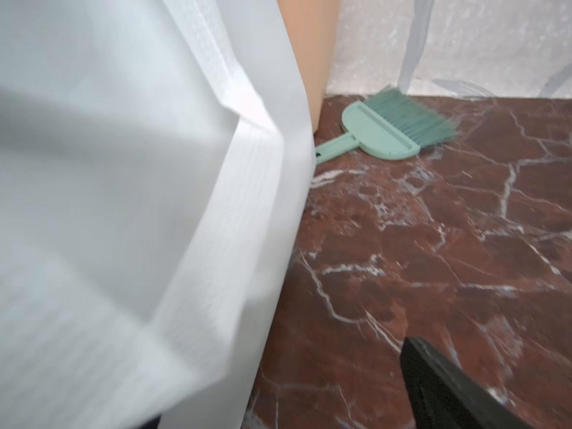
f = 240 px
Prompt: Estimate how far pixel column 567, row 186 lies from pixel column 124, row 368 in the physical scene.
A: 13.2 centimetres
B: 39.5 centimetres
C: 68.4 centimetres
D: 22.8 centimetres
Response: B

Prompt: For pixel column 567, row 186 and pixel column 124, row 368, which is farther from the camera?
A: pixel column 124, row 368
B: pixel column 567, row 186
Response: B

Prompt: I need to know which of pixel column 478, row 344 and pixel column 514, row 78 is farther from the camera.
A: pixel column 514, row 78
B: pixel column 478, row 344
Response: A

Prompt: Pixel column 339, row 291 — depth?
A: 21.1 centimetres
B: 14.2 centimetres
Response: A

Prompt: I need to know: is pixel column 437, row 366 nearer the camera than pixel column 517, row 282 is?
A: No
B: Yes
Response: B

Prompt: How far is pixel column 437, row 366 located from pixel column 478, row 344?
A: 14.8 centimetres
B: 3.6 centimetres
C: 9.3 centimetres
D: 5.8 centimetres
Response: A

